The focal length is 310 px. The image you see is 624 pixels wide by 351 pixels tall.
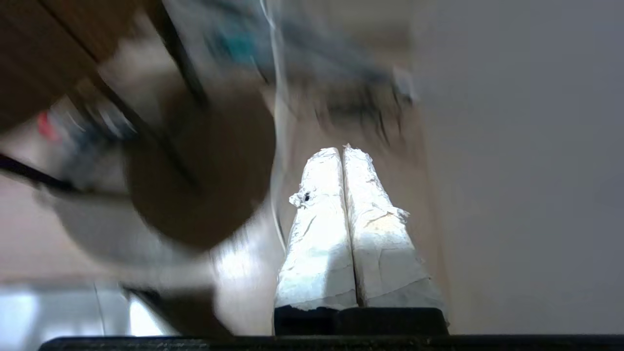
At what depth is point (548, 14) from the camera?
385 millimetres

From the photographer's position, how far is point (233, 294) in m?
0.661

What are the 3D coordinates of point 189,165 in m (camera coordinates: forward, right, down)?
(0.706, -0.279, -0.025)

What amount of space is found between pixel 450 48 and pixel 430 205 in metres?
0.339

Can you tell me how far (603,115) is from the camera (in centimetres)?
32.1

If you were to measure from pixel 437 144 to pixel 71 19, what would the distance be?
0.662 m

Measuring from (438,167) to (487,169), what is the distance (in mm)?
182

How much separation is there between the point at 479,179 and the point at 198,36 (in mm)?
619

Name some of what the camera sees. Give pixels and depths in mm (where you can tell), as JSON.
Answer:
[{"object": "white cable", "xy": [278, 97]}, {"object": "plain wall", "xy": [526, 146], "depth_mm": 429}, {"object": "blurred table underside", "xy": [204, 161], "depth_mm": 714}]

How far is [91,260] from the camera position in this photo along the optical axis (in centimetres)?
63.0

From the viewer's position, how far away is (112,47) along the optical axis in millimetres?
285

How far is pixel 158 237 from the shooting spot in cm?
66.1

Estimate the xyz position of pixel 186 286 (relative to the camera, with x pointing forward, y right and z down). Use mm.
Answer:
(651, -263, 227)

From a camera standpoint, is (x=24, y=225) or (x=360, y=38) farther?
(x=360, y=38)

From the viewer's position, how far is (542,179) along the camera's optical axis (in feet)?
1.322

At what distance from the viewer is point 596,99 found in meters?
0.328

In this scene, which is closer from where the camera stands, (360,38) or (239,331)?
(239,331)

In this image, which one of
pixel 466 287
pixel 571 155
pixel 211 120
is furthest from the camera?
pixel 211 120
